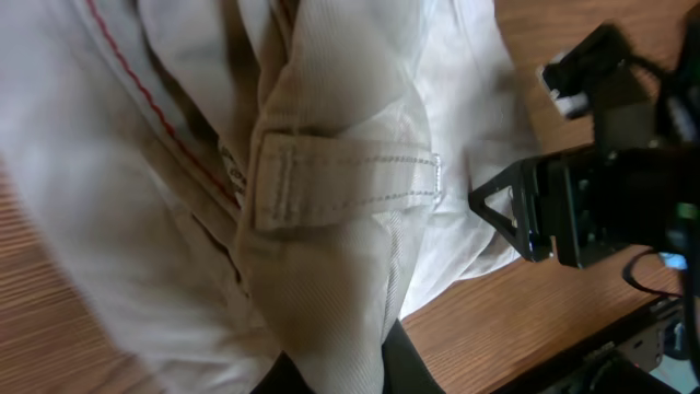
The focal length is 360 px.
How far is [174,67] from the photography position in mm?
205

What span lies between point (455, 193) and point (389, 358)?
252mm

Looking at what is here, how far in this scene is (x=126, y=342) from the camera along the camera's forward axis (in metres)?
0.236

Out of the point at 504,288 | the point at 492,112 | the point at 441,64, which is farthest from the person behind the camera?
the point at 504,288

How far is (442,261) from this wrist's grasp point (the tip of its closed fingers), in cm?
22.8

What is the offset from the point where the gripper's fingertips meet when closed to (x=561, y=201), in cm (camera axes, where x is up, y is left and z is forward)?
(3.1, -12.5, 11.3)

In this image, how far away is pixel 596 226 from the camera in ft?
0.694

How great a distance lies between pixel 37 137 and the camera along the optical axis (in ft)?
0.635

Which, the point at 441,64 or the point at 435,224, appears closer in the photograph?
the point at 441,64

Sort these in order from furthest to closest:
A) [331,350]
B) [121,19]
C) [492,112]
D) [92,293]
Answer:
[492,112] > [92,293] > [121,19] > [331,350]

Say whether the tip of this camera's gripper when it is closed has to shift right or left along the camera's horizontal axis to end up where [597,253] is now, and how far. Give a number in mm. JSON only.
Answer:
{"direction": "right", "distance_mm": 150}

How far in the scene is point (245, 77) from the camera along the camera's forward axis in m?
0.216

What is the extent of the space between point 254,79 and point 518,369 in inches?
15.47

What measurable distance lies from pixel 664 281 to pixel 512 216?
335mm

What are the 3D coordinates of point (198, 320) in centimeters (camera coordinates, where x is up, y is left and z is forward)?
(-8.4, 10.5, 24.3)

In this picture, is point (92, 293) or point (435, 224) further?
point (435, 224)

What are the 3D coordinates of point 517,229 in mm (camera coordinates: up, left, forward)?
(-21, -113, 239)

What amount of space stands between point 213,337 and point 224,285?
0.042 metres

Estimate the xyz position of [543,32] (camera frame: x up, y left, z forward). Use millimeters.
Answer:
(142, -165, 303)

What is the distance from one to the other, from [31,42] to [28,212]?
0.309ft

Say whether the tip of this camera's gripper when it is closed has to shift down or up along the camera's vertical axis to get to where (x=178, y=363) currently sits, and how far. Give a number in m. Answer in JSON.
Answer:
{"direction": "down", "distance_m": 0.084}

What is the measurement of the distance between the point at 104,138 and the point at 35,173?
0.133 feet

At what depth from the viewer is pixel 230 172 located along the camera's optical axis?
8.59 inches

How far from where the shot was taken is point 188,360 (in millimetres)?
252

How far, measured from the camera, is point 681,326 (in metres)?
0.458

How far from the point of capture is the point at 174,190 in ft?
0.730
